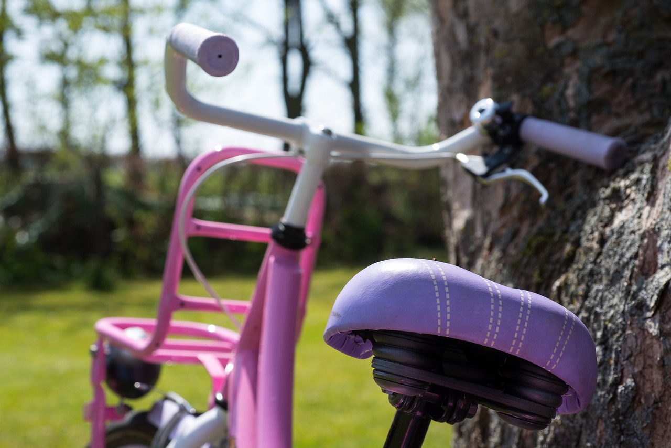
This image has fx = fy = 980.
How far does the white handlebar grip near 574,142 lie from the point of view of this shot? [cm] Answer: 99.1
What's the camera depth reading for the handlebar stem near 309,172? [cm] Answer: 98.5
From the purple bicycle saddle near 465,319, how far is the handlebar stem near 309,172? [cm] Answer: 32.8
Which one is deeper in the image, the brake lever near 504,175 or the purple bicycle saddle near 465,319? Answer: brake lever
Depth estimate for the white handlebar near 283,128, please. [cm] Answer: 97.7
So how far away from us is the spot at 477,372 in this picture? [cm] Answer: 73.5
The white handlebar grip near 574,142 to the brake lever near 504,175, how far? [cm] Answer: 7.8
